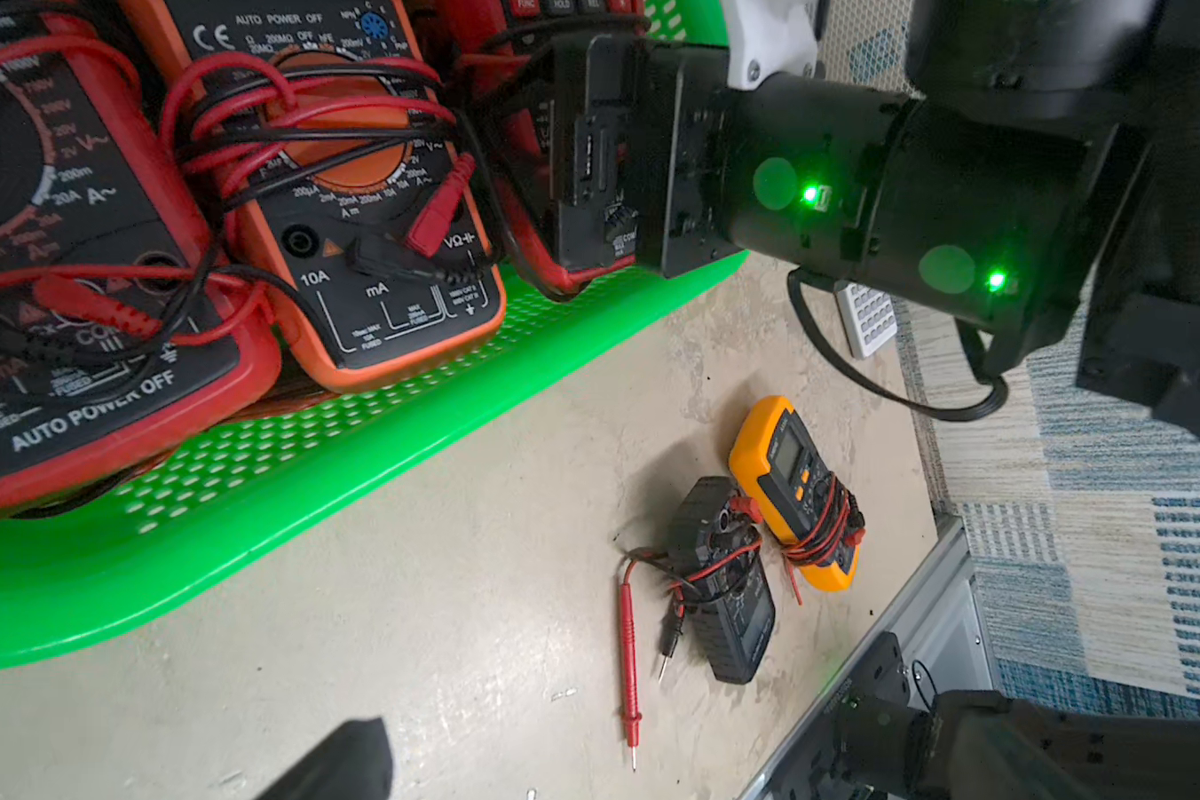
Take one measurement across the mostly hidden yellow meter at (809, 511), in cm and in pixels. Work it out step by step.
True span ≈ 14.0 cm
Edges: (747, 418), (853, 577)
Span in the image = √((853 - 747)² + (577 - 418)²) = 191 px
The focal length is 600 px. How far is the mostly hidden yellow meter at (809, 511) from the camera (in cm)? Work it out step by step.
Distance from the camera = focal length · true span / span in the image = 600 · 14.0 / 191 = 44.0 cm
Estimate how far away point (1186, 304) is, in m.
0.130
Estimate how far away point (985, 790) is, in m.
0.089
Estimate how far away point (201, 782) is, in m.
0.221
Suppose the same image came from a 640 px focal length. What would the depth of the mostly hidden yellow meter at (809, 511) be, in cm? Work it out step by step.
Distance from the camera = focal length · true span / span in the image = 640 · 14.0 / 191 = 46.9 cm
